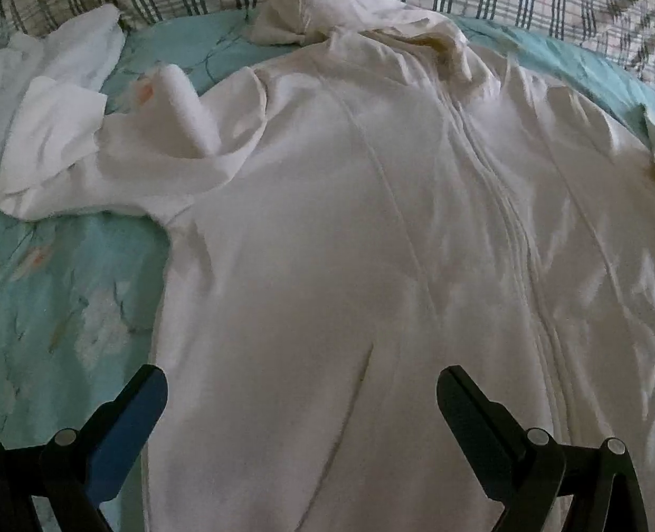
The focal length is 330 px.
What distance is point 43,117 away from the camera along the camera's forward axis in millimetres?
235

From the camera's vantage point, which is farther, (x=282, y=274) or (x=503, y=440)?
(x=282, y=274)

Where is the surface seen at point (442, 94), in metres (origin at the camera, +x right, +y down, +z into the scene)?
(0.138, -0.201, 0.328)

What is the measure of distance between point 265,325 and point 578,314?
0.767 feet

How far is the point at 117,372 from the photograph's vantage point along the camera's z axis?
17.1 cm

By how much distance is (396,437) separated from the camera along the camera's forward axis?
156 mm

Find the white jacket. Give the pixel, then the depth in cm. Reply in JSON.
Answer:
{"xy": [361, 247], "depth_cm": 22.0}

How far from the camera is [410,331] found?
18.9 cm

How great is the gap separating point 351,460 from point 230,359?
0.089 m

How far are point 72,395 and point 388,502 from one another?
212mm

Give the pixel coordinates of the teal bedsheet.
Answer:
(18,299)

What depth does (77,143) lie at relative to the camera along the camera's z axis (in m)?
0.264

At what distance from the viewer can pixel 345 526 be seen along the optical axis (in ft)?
0.431

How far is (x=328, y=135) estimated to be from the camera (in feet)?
0.904

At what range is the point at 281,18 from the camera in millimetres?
326

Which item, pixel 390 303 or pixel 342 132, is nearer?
pixel 390 303

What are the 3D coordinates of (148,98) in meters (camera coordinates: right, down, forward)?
(-0.213, -0.206, 0.313)

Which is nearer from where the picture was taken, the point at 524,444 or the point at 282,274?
the point at 524,444

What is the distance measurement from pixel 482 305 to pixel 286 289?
0.130 m
